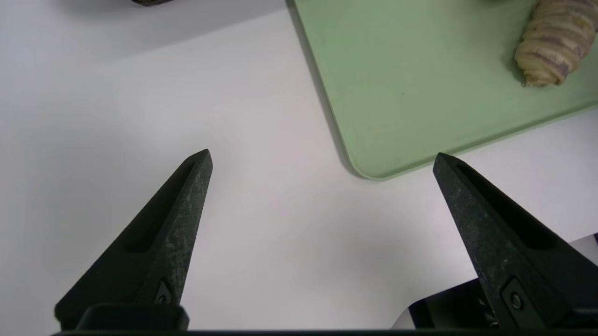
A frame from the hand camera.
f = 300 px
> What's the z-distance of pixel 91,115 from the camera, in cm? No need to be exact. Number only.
33
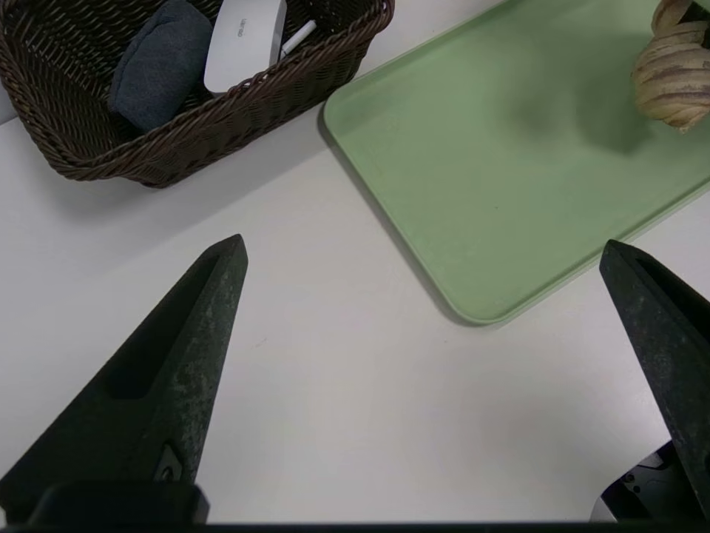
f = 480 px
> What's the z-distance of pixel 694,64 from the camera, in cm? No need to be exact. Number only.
36
